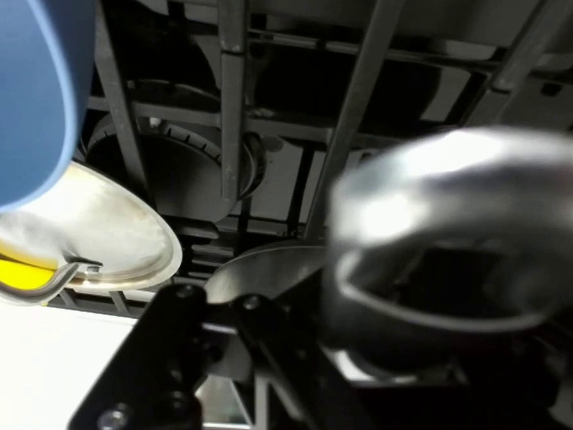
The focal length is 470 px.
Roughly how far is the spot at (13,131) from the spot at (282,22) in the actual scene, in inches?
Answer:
About 4.3 in, straight-line.
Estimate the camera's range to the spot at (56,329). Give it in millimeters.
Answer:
522 mm.
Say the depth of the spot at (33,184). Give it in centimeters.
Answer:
Its depth is about 14.3 cm.
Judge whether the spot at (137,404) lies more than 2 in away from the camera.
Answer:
yes
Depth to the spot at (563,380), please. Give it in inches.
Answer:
Roughly 4.8 in from the viewpoint.
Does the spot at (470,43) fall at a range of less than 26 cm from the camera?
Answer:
yes
